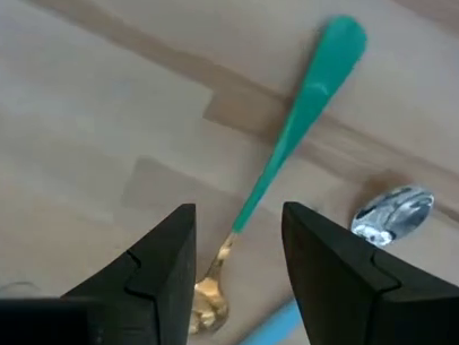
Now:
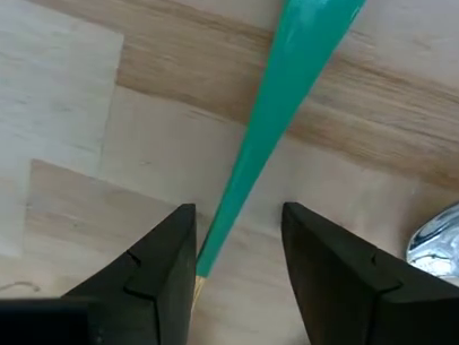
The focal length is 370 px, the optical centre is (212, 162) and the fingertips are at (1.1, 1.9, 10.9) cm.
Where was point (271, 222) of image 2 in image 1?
[276, 205]
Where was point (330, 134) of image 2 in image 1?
[315, 155]
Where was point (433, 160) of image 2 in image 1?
[367, 175]
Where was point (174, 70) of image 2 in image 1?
[236, 112]
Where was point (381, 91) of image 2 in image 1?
[343, 135]
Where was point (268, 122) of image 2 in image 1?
[283, 144]
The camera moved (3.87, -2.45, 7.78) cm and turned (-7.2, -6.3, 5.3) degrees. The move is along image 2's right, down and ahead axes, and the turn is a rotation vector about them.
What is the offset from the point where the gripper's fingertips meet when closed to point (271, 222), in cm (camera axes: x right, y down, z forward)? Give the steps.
Same point in image 1: (276, 205)
Lens distortion: small
Corrected for the turn = (276, 205) rotated by (7.2, 6.3, -5.3) degrees = (320, 151)
Shift in y = 151 - 222 = -71 px
Pixels from centre = 151 - 162 = -11 px
Depth = (focal length · move down - pixels from centre · move ahead) / shift = (370 · (-2.45) - (-11) · 7.78) / (-71) = (-906.5 - (-85.58)) / (-71) = -820.92 / (-71) = 11.6 cm
Right of the camera = (x - centre x) · depth / focal length = (271 - 212) · 11.6 / 370 = 1.8 cm
Down from the camera = (y - centre y) · depth / focal length = (222 - 162) · 11.6 / 370 = 1.9 cm
Offset = (right, down, depth) - fingertips = (1.8, 1.9, 11.6) - (1.1, 1.9, 10.9) = (0.7, 0.0, 0.7) cm
Between the fingers? maybe
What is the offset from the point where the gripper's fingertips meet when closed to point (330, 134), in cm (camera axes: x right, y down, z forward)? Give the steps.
Same point in image 1: (315, 155)
Lens distortion: small
Corrected for the turn = (315, 155) rotated by (7.2, 6.3, -5.3) degrees = (359, 95)
Shift in y = 95 - 134 = -39 px
Pixels from centre = 95 - 162 = -67 px
Depth = (focal length · move down - pixels from centre · move ahead) / shift = (370 · (-2.45) - (-67) · 7.78) / (-39) = (-906.5 - (-521.26)) / (-39) = -385.24 / (-39) = 9.9 cm
Right of the camera = (x - centre x) · depth / focal length = (330 - 212) · 9.9 / 370 = 3.2 cm
Down from the camera = (y - centre y) · depth / focal length = (134 - 162) · 9.9 / 370 = -0.7 cm
Offset = (right, down, depth) - fingertips = (3.2, -0.7, 9.9) - (1.1, 1.9, 10.9) = (2.1, -2.6, -1.0) cm
Between the fingers? no
